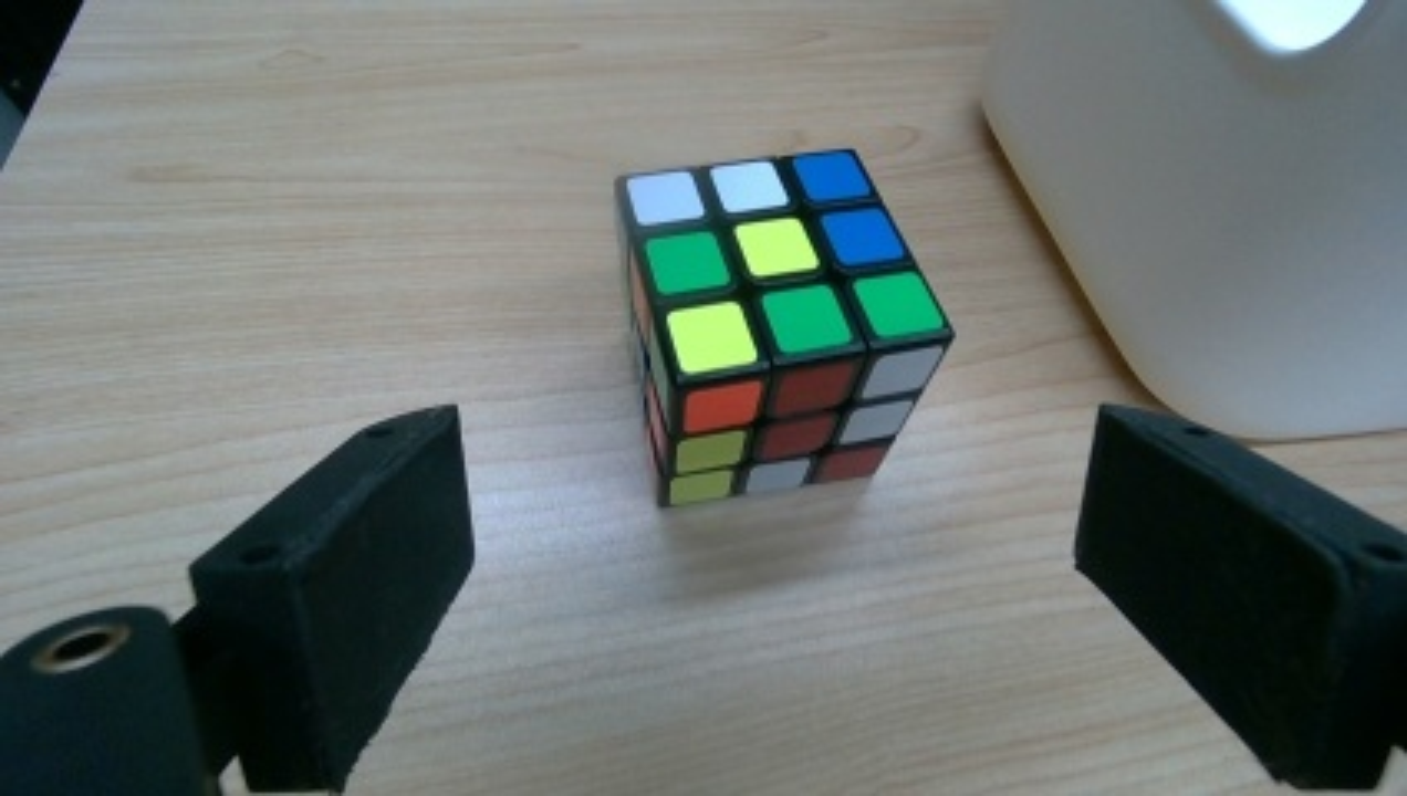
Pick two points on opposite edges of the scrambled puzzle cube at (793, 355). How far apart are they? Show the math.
Real size ≈ 7.5 cm
Endpoints: (765, 162), (813, 483)
Size in pixels = sqrt((813 - 765)^2 + (483 - 162)^2) = 325 px
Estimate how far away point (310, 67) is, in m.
0.26
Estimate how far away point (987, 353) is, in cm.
20.7
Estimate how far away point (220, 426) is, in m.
0.18
